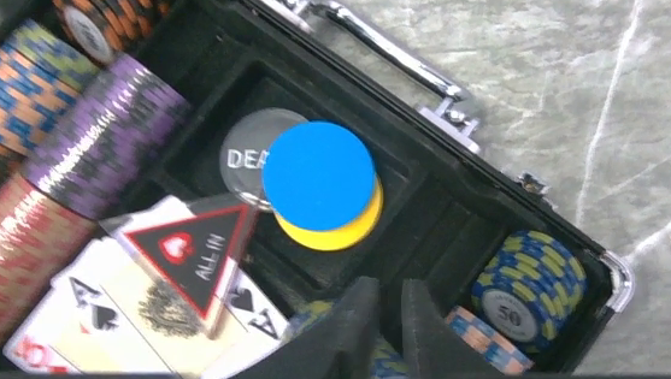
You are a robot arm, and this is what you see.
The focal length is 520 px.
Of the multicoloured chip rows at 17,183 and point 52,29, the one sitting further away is point 52,29.
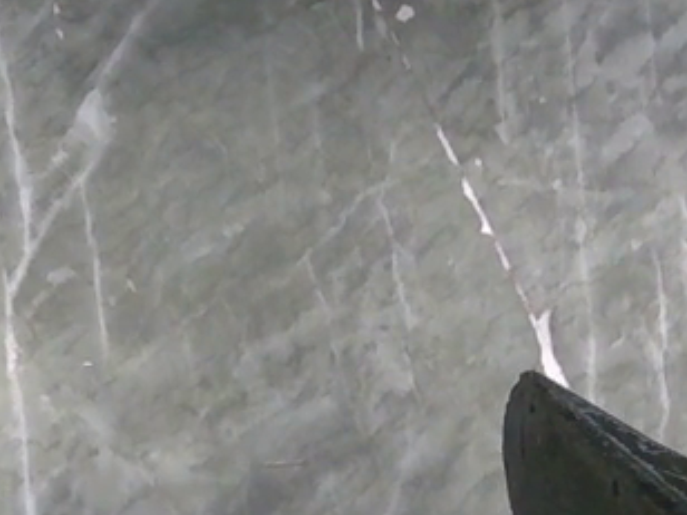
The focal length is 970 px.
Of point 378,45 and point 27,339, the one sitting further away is point 378,45.
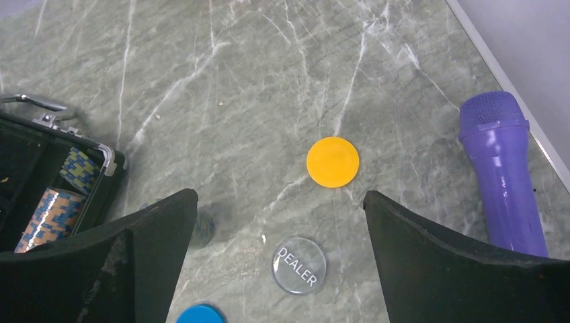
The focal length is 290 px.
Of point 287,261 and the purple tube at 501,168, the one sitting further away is point 287,261.
